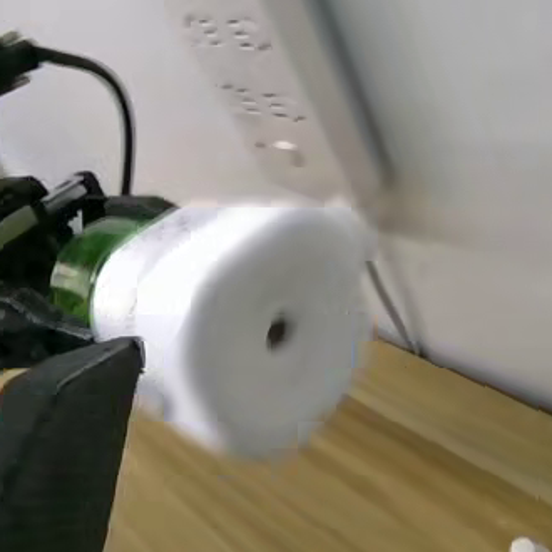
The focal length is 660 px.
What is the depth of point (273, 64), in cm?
30.6
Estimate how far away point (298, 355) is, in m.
0.158
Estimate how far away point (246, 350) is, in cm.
14.3
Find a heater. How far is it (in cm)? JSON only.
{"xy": [250, 322], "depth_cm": 14.1}
